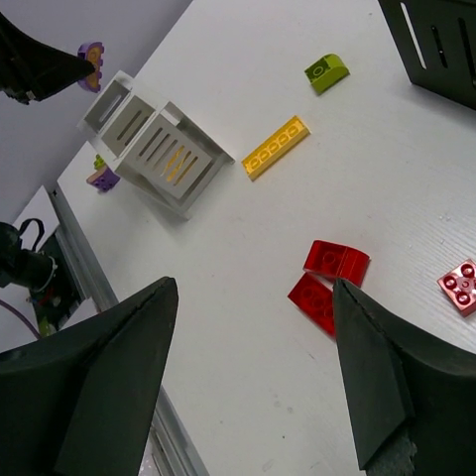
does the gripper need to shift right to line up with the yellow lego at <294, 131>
yes
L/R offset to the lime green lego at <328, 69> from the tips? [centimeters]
It's 7.8 centimeters to the right.
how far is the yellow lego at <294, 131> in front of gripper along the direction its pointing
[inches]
13.2 inches ahead.
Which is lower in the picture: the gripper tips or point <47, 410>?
In the picture, point <47, 410> appears lower than the gripper tips.
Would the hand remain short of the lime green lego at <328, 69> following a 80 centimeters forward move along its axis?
no
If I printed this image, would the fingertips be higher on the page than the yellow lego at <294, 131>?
No.
